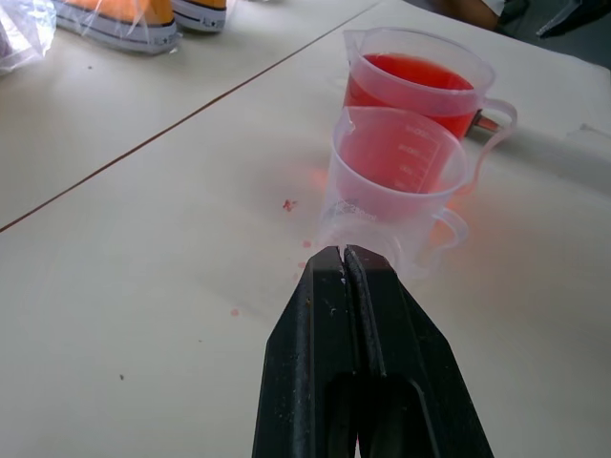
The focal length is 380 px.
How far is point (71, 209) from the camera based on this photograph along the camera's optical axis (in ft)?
0.795

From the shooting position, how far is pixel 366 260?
0.079 metres

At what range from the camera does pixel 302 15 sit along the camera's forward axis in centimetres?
53.4

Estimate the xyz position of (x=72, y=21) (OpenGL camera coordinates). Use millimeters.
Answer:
(-241, 217, -382)

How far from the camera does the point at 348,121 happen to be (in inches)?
8.70

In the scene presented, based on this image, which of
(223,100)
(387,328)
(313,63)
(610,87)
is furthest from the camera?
(610,87)

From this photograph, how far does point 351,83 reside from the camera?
227 mm

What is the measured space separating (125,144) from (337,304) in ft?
0.920

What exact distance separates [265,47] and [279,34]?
1.74 inches

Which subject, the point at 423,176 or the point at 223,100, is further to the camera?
the point at 223,100

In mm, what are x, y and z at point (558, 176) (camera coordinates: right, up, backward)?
(241, 52, -355)

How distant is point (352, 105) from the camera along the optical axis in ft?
0.763

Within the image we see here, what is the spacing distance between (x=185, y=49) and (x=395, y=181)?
1.013ft

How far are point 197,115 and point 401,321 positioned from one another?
0.315 metres

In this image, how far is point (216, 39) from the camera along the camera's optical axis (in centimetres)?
43.9

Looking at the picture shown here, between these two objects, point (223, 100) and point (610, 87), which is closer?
point (223, 100)

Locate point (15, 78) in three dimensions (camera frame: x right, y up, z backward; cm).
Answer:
(-25.4, 13.4, -32.4)

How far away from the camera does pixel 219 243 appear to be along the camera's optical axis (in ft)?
0.796

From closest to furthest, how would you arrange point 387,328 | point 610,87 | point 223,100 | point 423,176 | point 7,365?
1. point 387,328
2. point 7,365
3. point 423,176
4. point 223,100
5. point 610,87

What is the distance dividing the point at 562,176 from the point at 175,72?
395 millimetres

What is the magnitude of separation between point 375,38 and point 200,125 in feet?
0.528

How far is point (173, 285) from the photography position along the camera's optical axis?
218 mm

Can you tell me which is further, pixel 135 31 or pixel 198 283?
pixel 135 31
